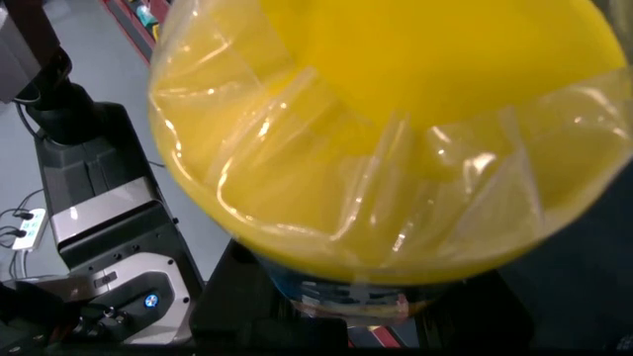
what depth is the point at column 162, row 297 at
(Unit: centimetres) No need to be exact. about 44 centimeters
Estimate how far from the lens the point at column 159, row 332 is. (Unit: centimetres) No need to be exact. about 42 centimeters
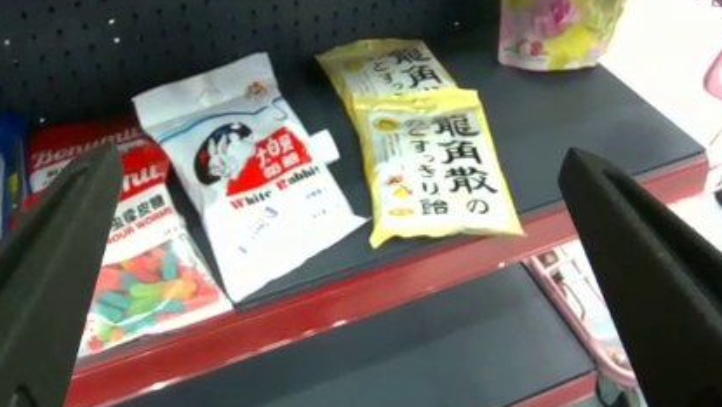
what depth is the point at column 401, row 266 at
(Unit: centimetres) No need to be exact. about 50 centimeters
Estimate how far from the lens the point at column 261, row 294 is. (Unit: centimetres) No need to be exact. about 47 centimeters
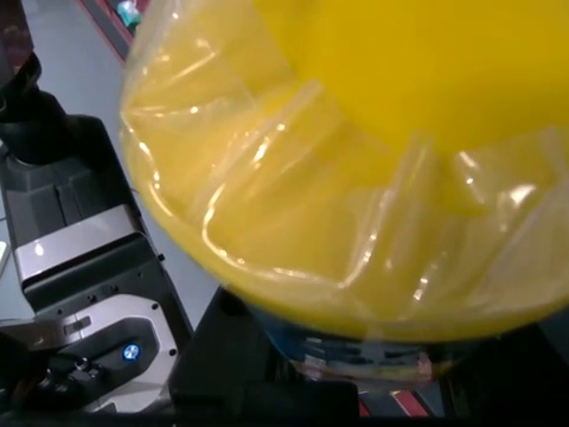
what depth is the point at column 33, row 250 at
(Unit: centimetres) No need to be exact. about 52 centimeters
Estimate how far from the lens the point at column 151, row 384 is. (Unit: centimetres) No need to be exact. about 43 centimeters
